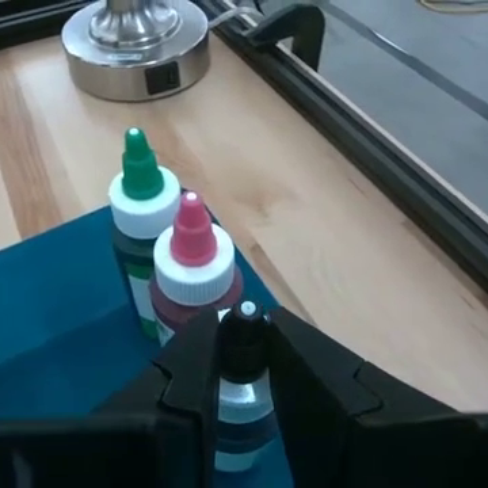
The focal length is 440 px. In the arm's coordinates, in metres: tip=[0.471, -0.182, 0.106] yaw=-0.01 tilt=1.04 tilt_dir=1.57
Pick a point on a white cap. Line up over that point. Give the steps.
White cap: pixel (246, 399)
Where the gripper would land: (241, 321)
Error right in the picture ≈ 0.001 m
Error up in the picture ≈ -0.016 m
Picture right, in the arm's axes = (cos(yaw), sin(yaw)) = (cos(-0.01), sin(-0.01)) = (1.000, -0.010)
Picture up, in the arm's axes = (-sin(yaw), cos(yaw)) = (0.010, 1.000)
Move = error right × picture right + error up × picture up = 0.001 × (1.000, -0.010) + (-0.016) × (0.010, 1.000) = (0.001, -0.016) m
Goal = tip + move = (0.471, -0.182) + (0.001, -0.016) = (0.472, -0.198) m
Distance to move = √(0.001² + (-0.016)²) = 0.016 m
Lined up before moving (within 0.02 m)? 0.016 < 0.02, so yes
